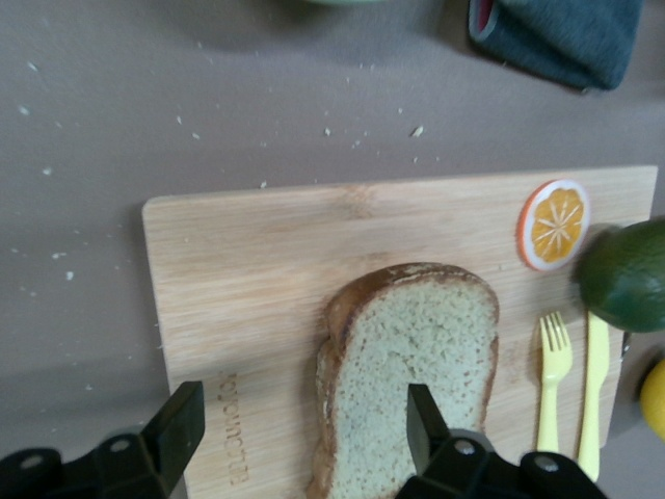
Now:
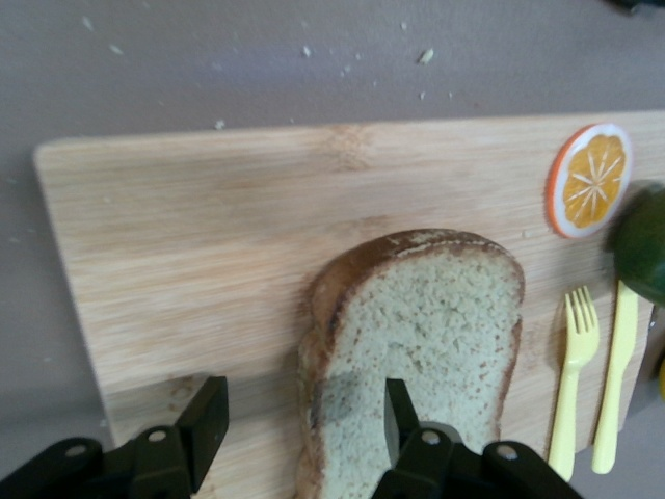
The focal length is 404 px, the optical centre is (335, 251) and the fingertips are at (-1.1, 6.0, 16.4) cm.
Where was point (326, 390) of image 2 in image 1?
[339, 387]
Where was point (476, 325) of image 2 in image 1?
[459, 340]
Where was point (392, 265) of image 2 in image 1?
[390, 290]
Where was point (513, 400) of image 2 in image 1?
[499, 410]
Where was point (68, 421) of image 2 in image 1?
[140, 406]
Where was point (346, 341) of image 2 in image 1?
[355, 348]
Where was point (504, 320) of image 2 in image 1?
[483, 337]
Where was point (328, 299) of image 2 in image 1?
[341, 316]
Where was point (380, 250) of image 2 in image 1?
[381, 278]
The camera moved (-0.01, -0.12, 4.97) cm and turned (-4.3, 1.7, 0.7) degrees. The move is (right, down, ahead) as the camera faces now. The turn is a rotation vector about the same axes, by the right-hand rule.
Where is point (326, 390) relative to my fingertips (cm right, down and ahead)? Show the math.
Same point in image 1: (339, 387)
Lens distortion: small
Without the rotation = (339, 387) rotated by (4.3, -1.7, -0.7) degrees = (328, 354)
Shift in y = 354 - 390 = -36 px
Pixels from centre = 354 - 251 = 103 px
Depth = (focal length × move down - pixels from centre × move ahead) / shift = (404 × (-0.12) - 103 × 4.97) / (-36) = (-48.48 - 511.91) / (-36) = -560.39 / (-36) = 15.6 cm
Right of the camera = (x - centre x) × depth / focal length = (326 - 335) × 15.6 / 404 = -0.3 cm
Down from the camera = (y - centre y) × depth / focal length = (390 - 251) × 15.6 / 404 = 5.4 cm
From the fingertips = (right, down, depth) - fingertips = (-0.3, 5.4, 15.6) - (-1.1, 6.0, 16.4) = (0.8, -0.6, -0.8) cm
Between the fingers? yes
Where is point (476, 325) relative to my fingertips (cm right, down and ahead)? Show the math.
Same point in image 1: (459, 340)
Lens distortion: small
Without the rotation = (459, 340) rotated by (4.3, -1.7, -0.7) degrees = (445, 307)
Shift in x = 445 - 476 = -31 px
Pixels from centre = 445 - 335 = 110 px
Depth = (focal length × move right - pixels from centre × move ahead) / shift = (404 × (-0.01) - 110 × 4.97) / (-31) = (-4.04 - 546.7) / (-31) = -550.74 / (-31) = 17.8 cm
Right of the camera = (x - centre x) × depth / focal length = (476 - 335) × 17.8 / 404 = 6.2 cm
Down from the camera = (y - centre y) × depth / focal length = (325 - 251) × 17.8 / 404 = 3.3 cm
From the fingertips = (right, down, depth) - fingertips = (6.2, 3.3, 17.8) - (-1.1, 6.0, 16.4) = (7.3, -2.7, 1.4) cm
Between the fingers? no
